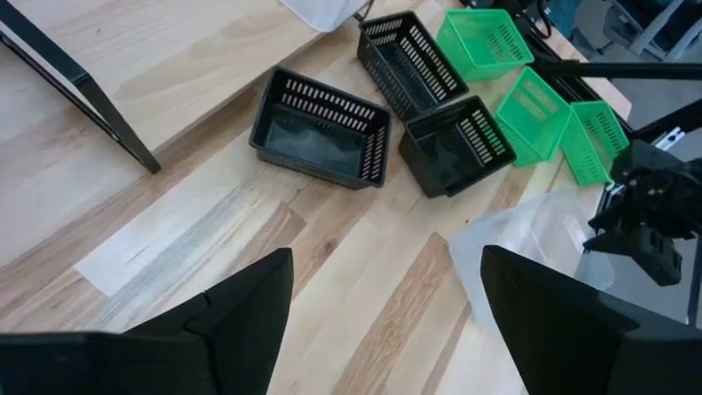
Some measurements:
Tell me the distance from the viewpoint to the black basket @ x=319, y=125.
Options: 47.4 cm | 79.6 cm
47.4 cm
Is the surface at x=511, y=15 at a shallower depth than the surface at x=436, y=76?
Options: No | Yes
No
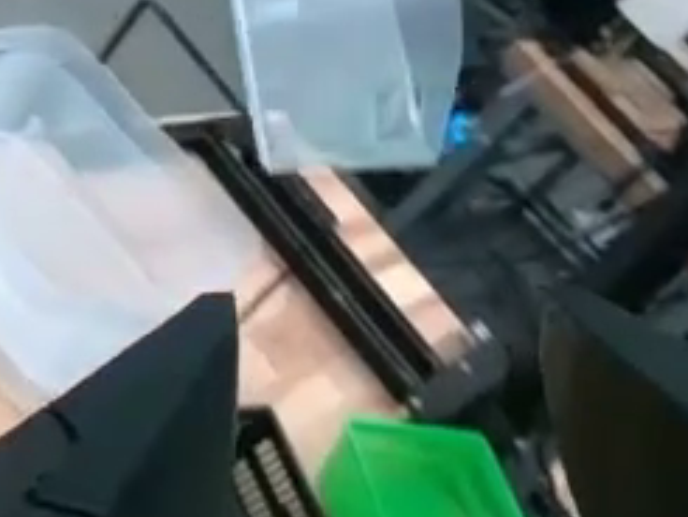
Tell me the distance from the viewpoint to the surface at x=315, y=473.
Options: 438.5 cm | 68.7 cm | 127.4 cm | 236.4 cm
68.7 cm
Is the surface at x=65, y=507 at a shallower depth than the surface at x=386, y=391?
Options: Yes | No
Yes
